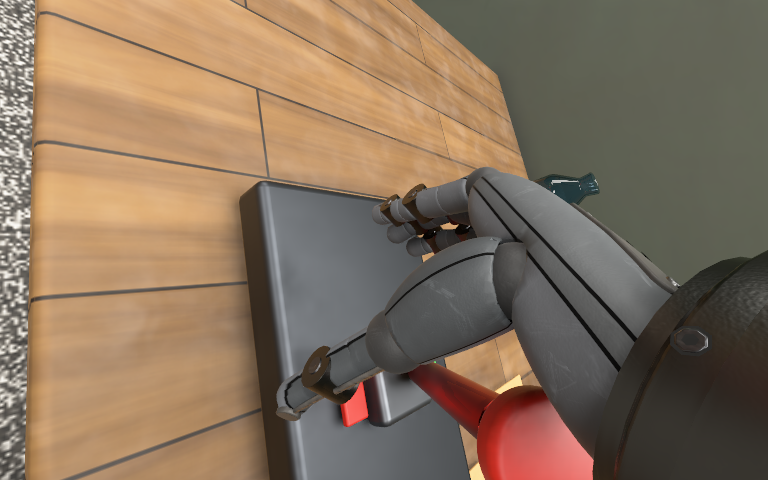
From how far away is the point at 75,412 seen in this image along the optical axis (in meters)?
0.17

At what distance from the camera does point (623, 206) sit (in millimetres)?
708

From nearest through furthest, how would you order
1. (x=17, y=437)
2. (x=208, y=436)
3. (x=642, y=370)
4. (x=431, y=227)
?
(x=642, y=370) < (x=431, y=227) < (x=208, y=436) < (x=17, y=437)

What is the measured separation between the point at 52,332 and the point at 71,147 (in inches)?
4.23

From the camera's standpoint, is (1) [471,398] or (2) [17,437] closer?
(1) [471,398]

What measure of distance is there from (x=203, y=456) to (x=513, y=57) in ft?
3.28

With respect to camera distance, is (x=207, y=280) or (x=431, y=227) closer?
(x=431, y=227)

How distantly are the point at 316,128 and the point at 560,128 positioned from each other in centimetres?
66.7

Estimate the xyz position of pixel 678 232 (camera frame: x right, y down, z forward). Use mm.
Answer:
(561, -14, 648)

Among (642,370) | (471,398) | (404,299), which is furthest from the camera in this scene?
(471,398)

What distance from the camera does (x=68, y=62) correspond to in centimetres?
21.4

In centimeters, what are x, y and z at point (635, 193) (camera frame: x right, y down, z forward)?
(51.3, -9.5, 69.5)

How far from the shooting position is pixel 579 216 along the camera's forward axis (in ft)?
0.27

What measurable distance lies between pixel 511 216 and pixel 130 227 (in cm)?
22.9

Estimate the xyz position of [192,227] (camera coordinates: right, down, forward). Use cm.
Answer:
(-13.5, -0.9, 23.9)

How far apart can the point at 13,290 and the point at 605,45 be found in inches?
53.20

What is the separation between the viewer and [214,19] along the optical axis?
0.991ft

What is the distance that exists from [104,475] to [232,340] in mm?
89

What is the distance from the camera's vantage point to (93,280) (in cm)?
19.3

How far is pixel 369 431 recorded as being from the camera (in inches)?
9.83

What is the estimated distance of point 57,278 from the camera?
182mm

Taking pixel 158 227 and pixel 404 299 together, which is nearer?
pixel 404 299

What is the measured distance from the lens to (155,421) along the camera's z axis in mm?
195
